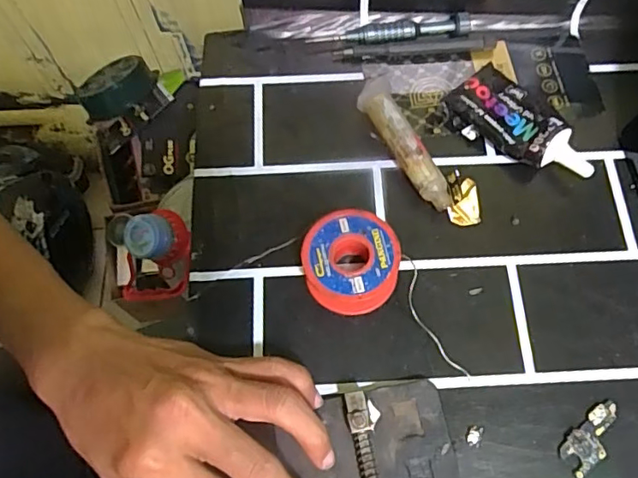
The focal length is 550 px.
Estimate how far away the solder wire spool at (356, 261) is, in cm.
31.3
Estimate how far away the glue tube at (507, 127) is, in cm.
34.9
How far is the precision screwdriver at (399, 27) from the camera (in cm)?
38.0
